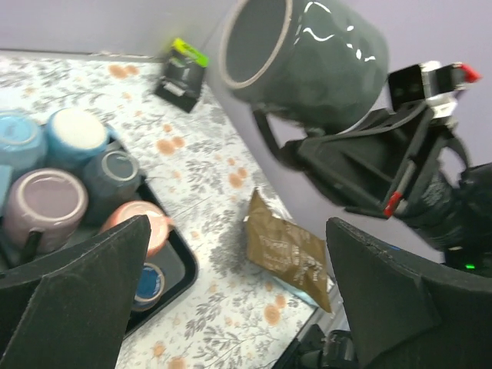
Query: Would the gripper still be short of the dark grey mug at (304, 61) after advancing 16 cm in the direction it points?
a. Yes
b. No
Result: b.
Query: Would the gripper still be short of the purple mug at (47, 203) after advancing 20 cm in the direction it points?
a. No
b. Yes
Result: a.
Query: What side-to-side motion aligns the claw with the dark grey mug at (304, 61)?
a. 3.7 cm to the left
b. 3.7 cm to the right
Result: b.
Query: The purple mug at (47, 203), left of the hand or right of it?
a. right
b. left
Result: b.
